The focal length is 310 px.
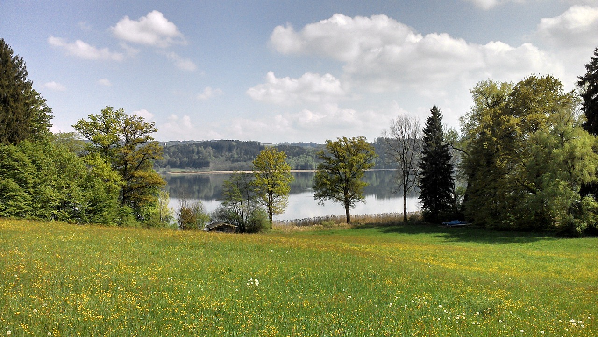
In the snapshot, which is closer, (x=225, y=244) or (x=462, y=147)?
(x=225, y=244)

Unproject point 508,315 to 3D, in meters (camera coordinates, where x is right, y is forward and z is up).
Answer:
(5.37, 7.96, -3.78)

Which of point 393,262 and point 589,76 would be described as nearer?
point 393,262

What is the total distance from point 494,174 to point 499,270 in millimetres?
25263

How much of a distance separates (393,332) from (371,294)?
284 cm

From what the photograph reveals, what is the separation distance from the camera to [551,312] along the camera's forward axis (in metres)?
8.51

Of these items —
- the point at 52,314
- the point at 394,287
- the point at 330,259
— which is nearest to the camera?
the point at 52,314

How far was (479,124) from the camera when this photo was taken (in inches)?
1704

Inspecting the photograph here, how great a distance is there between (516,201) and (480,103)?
52.6 feet

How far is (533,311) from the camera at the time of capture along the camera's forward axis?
28.1 ft

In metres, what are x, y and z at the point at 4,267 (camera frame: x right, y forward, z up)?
(-8.24, 8.66, -2.76)

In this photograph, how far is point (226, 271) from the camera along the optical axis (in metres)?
11.0

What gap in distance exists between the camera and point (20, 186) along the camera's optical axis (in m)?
25.2

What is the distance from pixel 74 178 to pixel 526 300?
33674mm

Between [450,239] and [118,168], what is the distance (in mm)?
38259

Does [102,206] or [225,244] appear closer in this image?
[225,244]

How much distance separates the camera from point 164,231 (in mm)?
22625

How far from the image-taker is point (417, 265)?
1516 centimetres

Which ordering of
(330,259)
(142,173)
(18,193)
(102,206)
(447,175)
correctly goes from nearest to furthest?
(330,259)
(18,193)
(102,206)
(142,173)
(447,175)

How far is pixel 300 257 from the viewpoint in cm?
1455

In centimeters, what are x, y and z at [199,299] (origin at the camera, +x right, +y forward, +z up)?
(-249, 774, -328)

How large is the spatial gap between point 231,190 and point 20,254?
123 feet

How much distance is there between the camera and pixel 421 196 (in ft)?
155
